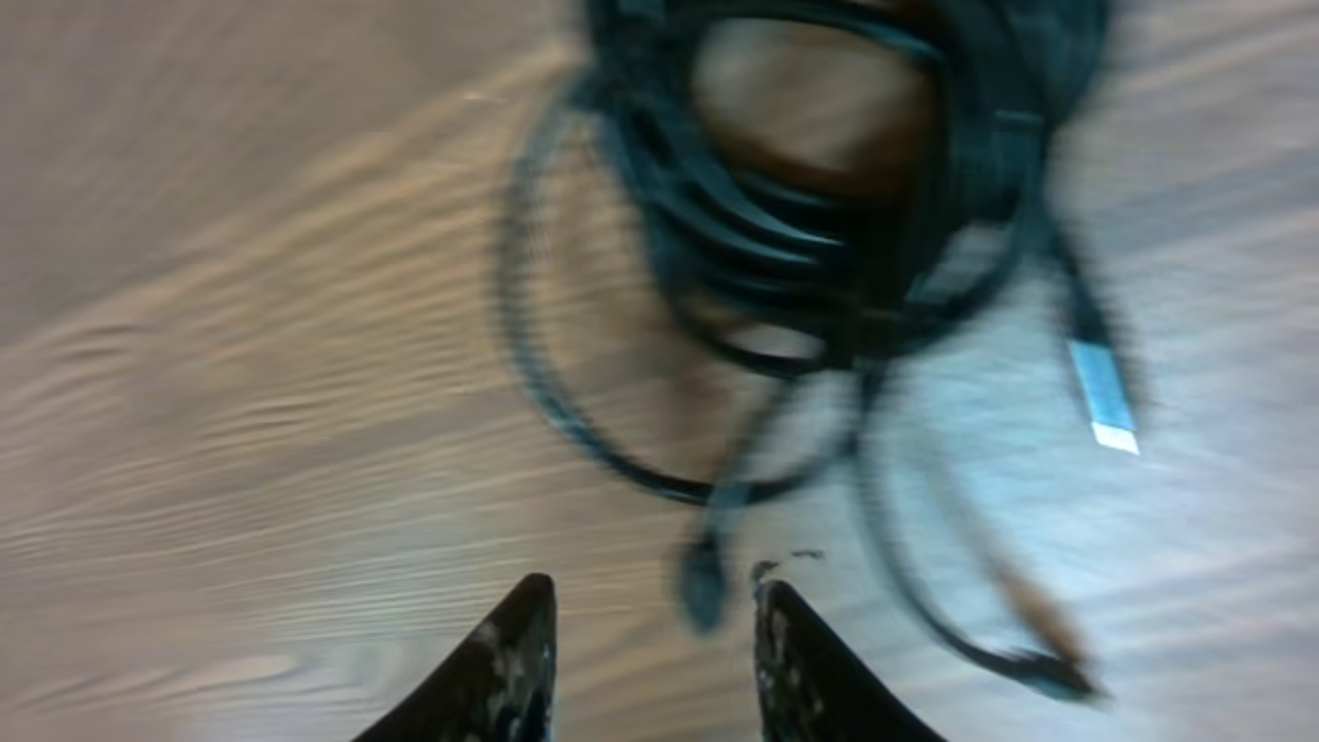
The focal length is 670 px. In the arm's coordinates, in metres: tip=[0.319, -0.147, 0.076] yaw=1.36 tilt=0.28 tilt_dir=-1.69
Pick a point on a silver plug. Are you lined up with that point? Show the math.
Silver plug: pixel (1103, 392)
Going straight down, the gripper lands at: (749, 361)
Gap right in the image ≈ 0.078 m
Gap up in the image ≈ 0.003 m
Image right, in the arm's axes = (cos(yaw), sin(yaw)) = (cos(1.36), sin(1.36)) = (0.209, 0.978)
Image up, in the arm's axes = (-sin(yaw), cos(yaw)) = (-0.978, 0.209)
Move = gap right · image right + gap up · image up = 0.078 · (0.209, 0.978) + 0.003 · (-0.978, 0.209) = (0.013, 0.077) m
New position = tip + move = (0.319, -0.147) + (0.013, 0.077) = (0.332, -0.070) m
Length of the move = √(0.013² + 0.077²) = 0.078 m
Lined up (within 0.02 m)? 0.078 ≥ 0.02, so no
